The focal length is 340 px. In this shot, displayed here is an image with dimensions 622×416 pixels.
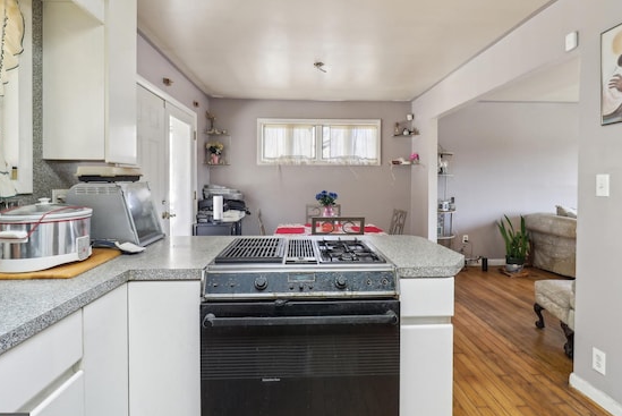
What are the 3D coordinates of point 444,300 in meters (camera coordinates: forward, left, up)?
(1.36, -0.53, -0.37)

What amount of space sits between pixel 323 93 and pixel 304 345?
12.9 ft

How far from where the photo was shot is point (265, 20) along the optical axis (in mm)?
2536

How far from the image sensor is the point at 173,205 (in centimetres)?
397

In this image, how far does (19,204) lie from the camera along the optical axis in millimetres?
1497

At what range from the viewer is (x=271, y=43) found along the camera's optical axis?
2.95 meters

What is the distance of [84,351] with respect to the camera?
3.61 feet

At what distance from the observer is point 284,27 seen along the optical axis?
8.66 feet

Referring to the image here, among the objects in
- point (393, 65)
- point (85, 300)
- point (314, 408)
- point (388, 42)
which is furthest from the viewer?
point (393, 65)

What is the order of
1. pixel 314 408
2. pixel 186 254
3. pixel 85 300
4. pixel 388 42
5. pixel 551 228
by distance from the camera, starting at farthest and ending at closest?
pixel 551 228
pixel 388 42
pixel 186 254
pixel 314 408
pixel 85 300

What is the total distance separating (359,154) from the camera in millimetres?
5118

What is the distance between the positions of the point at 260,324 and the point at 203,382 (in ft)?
1.04

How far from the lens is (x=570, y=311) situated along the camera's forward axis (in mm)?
2413

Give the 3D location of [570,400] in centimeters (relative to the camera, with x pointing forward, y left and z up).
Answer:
(200, -149, -111)

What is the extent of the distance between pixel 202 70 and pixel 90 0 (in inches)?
87.8

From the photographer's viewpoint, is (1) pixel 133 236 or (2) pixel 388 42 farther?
(2) pixel 388 42

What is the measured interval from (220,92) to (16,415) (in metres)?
4.35

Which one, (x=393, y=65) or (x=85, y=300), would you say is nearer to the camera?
(x=85, y=300)

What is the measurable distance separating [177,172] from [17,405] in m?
3.39

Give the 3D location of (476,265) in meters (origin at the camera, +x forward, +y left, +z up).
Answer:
(5.10, -2.46, -0.85)

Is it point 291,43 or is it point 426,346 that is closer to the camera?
point 426,346

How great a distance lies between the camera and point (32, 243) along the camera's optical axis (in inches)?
47.0

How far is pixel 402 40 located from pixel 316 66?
0.96 metres
